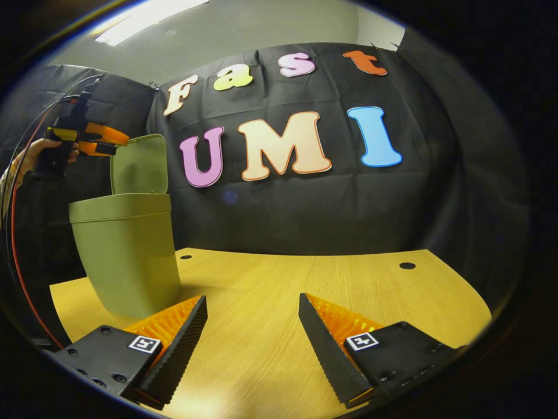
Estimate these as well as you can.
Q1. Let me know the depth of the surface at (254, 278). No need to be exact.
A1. That's 54 cm.

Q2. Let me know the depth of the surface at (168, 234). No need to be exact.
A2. That's 37 cm.

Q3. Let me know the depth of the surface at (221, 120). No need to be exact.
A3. That's 80 cm.

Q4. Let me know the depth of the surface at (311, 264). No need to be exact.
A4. That's 63 cm.

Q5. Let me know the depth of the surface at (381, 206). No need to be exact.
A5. That's 62 cm.

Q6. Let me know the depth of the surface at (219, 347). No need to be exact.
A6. That's 22 cm.

